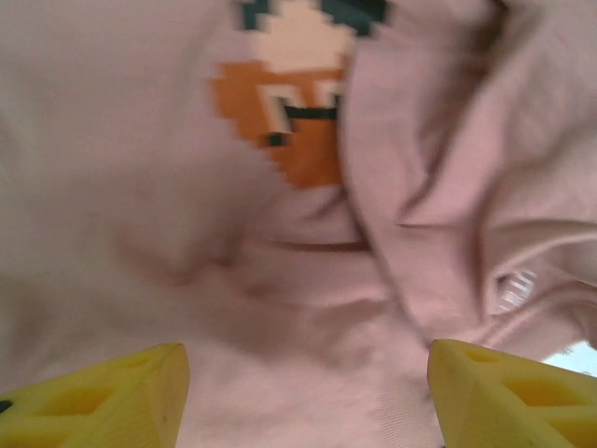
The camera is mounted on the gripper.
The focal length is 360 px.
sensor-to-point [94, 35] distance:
19.9 centimeters
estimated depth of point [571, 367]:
19.3 centimeters
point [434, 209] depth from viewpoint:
18.3 centimeters
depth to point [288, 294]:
17.8 centimeters
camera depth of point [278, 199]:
18.9 centimeters
